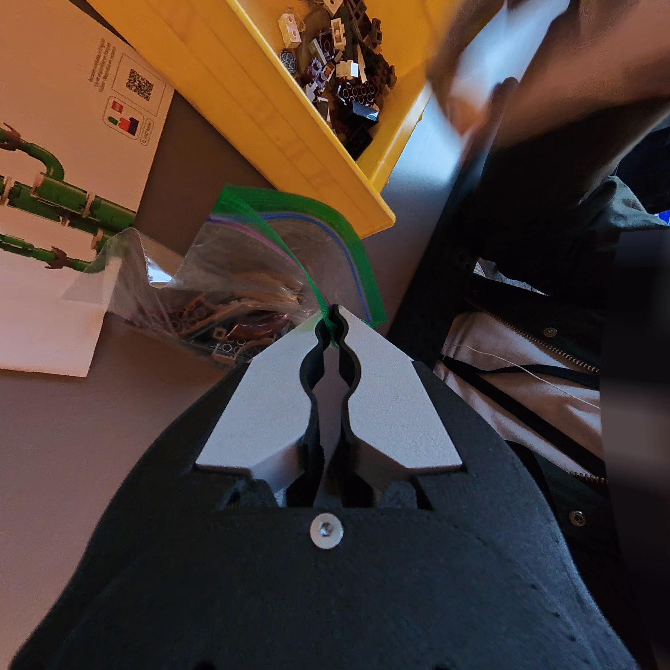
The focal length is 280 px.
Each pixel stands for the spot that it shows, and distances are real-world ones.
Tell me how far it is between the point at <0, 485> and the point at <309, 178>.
25.8 cm
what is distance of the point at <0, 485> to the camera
15.9 cm
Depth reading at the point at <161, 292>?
15.9 cm
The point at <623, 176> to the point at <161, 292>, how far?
188.3 cm
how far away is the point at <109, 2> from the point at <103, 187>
8.7 cm
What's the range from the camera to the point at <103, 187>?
16.6 cm
